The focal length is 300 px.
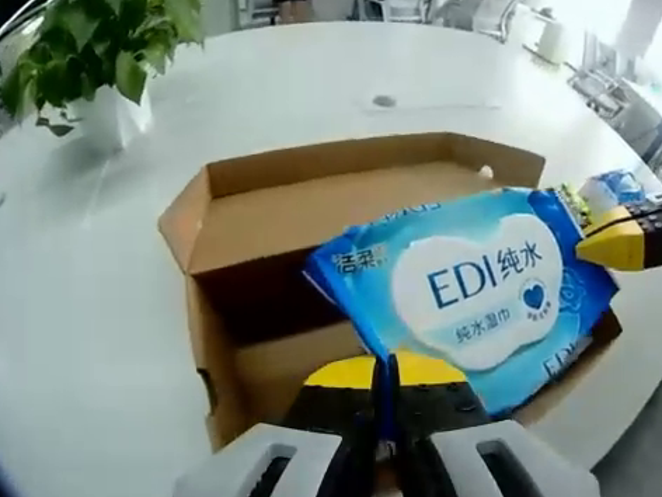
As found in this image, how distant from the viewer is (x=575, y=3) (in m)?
1.942

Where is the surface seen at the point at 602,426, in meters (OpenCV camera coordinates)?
(0.263, 0.200, 0.165)

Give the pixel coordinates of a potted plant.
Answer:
[89, 35]

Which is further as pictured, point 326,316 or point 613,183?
point 613,183

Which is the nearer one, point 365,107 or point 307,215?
point 307,215

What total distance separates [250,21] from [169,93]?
260.6cm

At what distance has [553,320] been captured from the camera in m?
0.125

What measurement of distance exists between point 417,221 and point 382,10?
265.1 cm

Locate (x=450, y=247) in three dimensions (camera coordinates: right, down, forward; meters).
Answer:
(0.058, 0.000, 0.136)

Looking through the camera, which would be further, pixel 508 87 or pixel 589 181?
pixel 508 87

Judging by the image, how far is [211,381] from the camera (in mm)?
154

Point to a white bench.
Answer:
[68,295]

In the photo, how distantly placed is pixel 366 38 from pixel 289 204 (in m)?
0.680

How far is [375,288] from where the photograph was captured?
0.126 m

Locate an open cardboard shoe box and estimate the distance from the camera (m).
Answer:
(278,204), 0.272 m

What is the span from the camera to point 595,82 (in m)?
1.548

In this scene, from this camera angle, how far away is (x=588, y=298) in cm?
12.8

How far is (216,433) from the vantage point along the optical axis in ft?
0.427

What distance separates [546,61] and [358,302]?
499.5 centimetres

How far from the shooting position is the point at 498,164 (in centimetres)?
26.6
